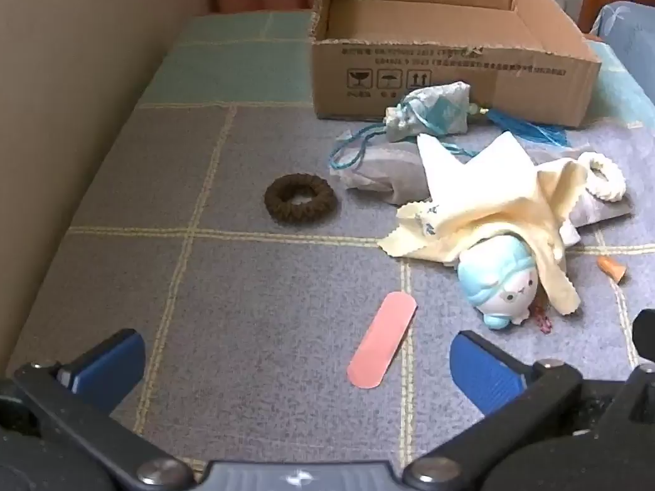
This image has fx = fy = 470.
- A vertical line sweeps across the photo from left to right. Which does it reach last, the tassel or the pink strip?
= the tassel
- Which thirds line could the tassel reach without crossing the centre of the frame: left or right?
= right
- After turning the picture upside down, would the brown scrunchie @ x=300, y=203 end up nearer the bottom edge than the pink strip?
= yes
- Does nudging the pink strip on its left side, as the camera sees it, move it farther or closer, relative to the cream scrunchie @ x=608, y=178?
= closer
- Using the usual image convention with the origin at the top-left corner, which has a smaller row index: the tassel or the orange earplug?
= the tassel
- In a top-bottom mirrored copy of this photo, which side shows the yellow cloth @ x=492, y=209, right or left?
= right
